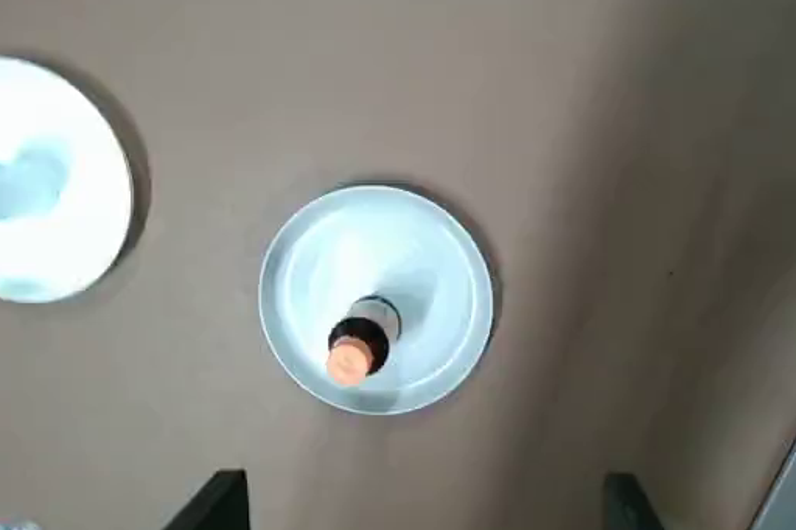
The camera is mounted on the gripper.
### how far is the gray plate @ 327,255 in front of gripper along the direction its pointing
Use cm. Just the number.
32.9

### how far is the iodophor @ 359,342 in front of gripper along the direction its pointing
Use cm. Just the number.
24.5

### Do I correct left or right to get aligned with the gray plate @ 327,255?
left

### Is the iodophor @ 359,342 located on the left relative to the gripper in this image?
yes

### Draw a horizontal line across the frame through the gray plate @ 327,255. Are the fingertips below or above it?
below

